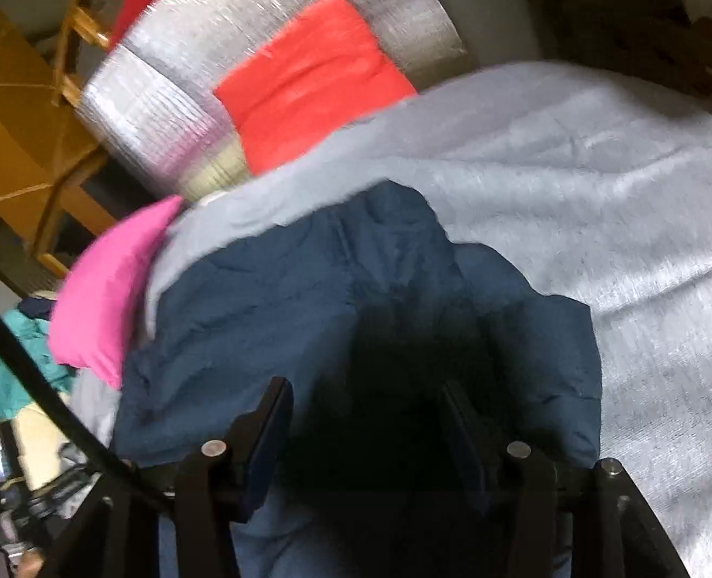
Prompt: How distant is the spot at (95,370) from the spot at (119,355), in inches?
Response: 2.6 inches

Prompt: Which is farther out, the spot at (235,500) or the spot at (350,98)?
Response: the spot at (350,98)

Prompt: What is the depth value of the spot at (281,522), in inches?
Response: 5.4 inches

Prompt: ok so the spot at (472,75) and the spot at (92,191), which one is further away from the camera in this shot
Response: the spot at (92,191)

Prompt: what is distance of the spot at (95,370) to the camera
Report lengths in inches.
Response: 17.8 inches

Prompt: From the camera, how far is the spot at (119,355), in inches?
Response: 18.4 inches

